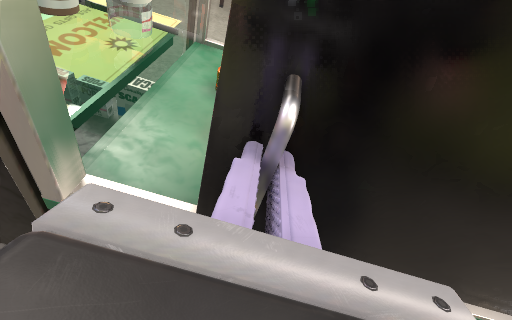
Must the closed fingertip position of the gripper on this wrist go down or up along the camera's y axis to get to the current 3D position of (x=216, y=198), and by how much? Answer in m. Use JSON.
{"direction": "down", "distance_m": 0.035}

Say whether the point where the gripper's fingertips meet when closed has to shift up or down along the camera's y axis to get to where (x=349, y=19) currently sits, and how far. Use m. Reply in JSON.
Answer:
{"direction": "up", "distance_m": 0.072}

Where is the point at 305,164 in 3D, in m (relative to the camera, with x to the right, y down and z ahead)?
(0.038, 0.003, 0.201)

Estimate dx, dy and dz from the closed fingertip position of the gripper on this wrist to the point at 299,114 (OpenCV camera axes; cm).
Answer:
(2.2, -3.1, -1.2)

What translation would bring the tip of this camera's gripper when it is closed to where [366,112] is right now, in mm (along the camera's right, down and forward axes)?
(62, -31, -21)

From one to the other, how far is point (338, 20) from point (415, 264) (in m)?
0.25

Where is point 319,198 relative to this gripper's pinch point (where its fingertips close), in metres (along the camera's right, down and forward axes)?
(0.047, 0.032, 0.038)

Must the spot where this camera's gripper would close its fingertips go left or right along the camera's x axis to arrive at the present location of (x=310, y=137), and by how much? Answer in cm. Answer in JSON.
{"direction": "right", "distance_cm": 3.1}

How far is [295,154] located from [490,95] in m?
0.12

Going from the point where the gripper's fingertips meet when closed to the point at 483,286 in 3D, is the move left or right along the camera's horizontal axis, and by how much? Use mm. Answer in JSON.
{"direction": "right", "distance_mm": 230}

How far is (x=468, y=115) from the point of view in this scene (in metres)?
0.16

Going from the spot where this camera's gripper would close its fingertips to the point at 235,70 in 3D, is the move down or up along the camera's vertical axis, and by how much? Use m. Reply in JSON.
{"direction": "up", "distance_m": 0.055}

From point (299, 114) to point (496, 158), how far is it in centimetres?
13.2

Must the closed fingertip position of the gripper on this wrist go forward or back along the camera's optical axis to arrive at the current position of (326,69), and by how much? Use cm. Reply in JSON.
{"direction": "back", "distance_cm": 3.5}

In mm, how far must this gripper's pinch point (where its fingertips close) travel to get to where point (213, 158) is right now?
49

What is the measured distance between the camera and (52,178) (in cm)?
24.9

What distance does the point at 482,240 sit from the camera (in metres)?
0.23

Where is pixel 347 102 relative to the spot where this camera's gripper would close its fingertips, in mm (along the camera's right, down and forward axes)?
(50, -37, -23)

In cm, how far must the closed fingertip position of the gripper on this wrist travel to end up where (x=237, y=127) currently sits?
3.1

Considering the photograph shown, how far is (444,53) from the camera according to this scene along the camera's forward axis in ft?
0.45
